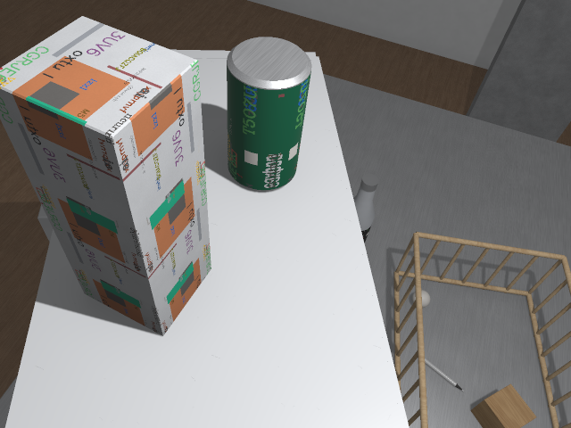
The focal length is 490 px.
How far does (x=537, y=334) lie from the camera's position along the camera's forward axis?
95.7cm

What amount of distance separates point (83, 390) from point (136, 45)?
22.8 centimetres

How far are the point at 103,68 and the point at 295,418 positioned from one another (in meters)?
0.247

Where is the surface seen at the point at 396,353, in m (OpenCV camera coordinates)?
(0.208, 0.261, 0.907)

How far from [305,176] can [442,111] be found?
105.0 cm

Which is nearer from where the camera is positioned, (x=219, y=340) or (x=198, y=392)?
(x=198, y=392)

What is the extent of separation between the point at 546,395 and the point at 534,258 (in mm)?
251

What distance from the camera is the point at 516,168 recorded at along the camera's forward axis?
1.269 meters

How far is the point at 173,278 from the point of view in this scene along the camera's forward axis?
1.072 feet

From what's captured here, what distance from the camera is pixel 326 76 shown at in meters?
1.446

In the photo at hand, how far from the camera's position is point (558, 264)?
925 millimetres

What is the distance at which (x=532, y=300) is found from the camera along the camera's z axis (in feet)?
3.297

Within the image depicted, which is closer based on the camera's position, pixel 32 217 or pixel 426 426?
pixel 426 426

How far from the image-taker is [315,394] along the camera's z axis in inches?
13.30

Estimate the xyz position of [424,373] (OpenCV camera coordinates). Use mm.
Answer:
(213, 244, 744)

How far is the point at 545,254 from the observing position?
90.8 cm

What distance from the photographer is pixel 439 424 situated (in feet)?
2.770

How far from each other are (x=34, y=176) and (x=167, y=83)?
3.84 inches

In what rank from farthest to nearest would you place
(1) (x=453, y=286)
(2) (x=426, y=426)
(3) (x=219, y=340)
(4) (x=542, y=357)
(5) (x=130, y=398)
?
(1) (x=453, y=286) > (4) (x=542, y=357) > (2) (x=426, y=426) > (3) (x=219, y=340) > (5) (x=130, y=398)

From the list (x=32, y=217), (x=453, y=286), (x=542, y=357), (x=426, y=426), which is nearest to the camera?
(x=426, y=426)

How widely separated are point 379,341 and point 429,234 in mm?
584

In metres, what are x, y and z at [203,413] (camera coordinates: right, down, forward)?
(-0.054, 0.133, 0.324)
